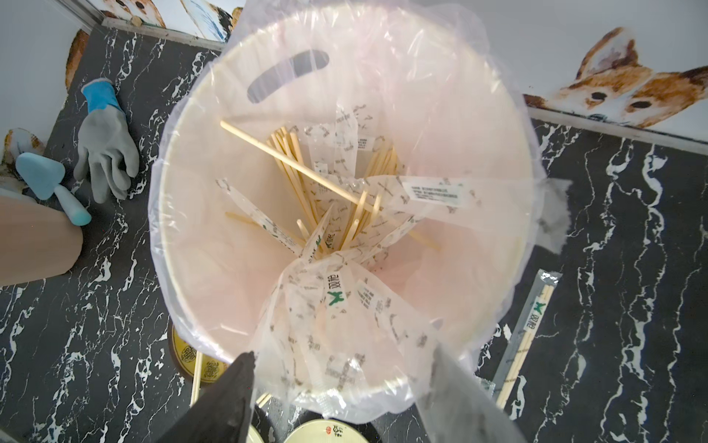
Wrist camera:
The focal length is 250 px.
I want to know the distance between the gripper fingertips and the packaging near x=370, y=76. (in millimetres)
About 160 millimetres
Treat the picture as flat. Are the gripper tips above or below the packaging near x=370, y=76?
Below
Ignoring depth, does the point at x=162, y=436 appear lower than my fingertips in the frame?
Yes
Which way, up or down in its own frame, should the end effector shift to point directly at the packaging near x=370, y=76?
Up
